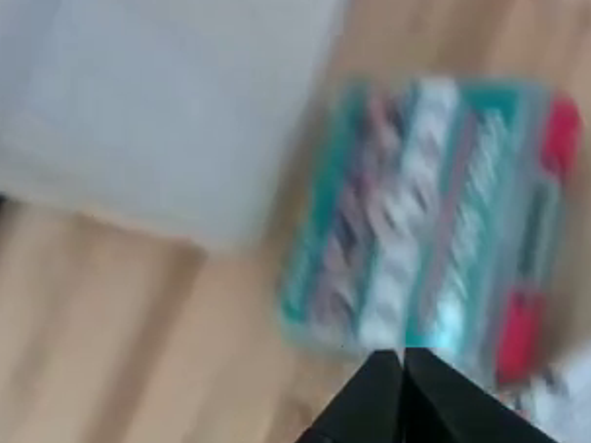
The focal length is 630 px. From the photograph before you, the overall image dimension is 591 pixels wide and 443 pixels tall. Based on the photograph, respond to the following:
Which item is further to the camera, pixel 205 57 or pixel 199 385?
pixel 199 385

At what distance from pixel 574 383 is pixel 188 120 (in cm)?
20.5

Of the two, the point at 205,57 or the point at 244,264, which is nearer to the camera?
the point at 205,57

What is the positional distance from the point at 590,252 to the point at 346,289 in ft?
0.383

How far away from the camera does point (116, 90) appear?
263mm

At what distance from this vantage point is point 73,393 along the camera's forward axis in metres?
0.438

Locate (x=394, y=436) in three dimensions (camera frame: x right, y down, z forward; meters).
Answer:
(0.011, 0.025, 0.070)

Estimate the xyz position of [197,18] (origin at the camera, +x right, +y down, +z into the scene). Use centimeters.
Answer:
(-4.3, -9.1, 29.7)

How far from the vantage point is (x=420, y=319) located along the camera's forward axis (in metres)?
0.273

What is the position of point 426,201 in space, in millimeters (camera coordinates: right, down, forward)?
(60, -9, 288)

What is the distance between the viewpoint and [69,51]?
239 millimetres

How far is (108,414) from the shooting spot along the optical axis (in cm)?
41.4

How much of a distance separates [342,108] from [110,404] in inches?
9.66

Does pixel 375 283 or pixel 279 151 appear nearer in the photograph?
pixel 375 283

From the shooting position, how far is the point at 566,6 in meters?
0.336

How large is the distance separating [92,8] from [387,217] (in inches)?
5.85

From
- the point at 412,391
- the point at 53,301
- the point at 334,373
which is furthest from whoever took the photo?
the point at 53,301

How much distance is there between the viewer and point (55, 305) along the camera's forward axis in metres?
0.476

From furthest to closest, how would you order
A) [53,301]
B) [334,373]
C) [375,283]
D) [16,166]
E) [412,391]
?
[53,301] > [334,373] > [375,283] > [16,166] > [412,391]

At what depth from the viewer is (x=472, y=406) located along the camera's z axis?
78mm

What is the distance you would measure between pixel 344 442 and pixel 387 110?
264 mm

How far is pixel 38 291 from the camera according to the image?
492 millimetres

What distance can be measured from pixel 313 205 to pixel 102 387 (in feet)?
0.687
